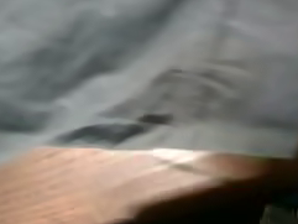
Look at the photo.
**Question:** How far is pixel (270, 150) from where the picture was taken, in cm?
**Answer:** around 22.3 cm

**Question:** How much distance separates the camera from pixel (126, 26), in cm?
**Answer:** around 16.9 cm

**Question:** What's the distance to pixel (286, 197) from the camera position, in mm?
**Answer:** around 249 mm

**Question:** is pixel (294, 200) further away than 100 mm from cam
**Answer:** yep

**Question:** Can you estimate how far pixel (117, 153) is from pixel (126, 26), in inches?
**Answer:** around 3.0 in

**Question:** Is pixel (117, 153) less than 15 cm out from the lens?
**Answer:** nope

